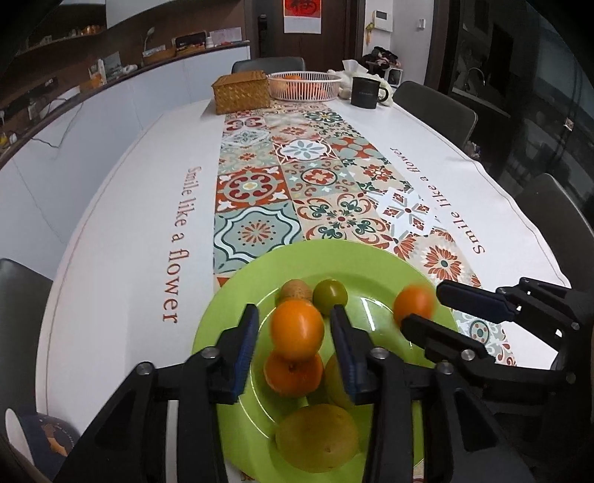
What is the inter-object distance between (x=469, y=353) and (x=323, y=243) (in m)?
0.162

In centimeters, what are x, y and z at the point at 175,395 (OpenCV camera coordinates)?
(-4.2, 5.1, 6.1)

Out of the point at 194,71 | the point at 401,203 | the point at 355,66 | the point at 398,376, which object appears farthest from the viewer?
the point at 194,71

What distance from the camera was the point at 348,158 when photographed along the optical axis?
1.188 ft

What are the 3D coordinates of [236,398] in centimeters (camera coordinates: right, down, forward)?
(-2.0, 5.0, 6.5)

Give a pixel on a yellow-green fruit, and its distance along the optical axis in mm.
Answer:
[334, 383], 122 mm

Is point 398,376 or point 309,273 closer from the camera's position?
point 398,376

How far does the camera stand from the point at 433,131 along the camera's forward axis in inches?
20.07

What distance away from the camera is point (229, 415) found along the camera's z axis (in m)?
0.127

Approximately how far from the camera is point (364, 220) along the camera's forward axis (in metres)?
0.265

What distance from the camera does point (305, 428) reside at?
0.099 m

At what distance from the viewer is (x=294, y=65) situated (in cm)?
84.2

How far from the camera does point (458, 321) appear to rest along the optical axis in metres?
0.181

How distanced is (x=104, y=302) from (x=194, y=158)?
299mm

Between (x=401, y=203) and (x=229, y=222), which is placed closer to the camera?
(x=229, y=222)

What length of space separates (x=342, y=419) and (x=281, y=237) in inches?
7.43

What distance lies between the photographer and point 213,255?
0.774 feet

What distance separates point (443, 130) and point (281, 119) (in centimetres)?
48.3
